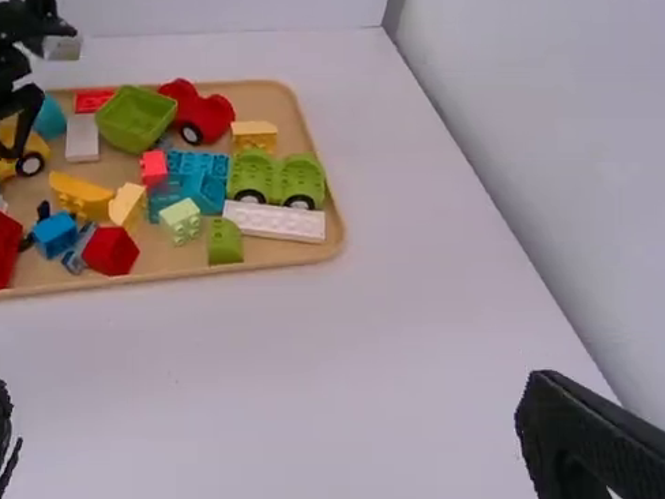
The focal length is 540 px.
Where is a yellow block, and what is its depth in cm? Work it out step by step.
Position in the image: (82, 198)
Opposite edges: (54, 190), (108, 209)
Apparent size = sqrt((108 - 54)**2 + (209 - 190)**2) = 57 px
Actual size ~ 5.1 cm
Distance = focal length * actual size / apparent size = 540 * 5.1 / 57 = 48.3 cm
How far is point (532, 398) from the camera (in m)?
0.092
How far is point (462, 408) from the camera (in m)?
0.413
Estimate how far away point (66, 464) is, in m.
0.360
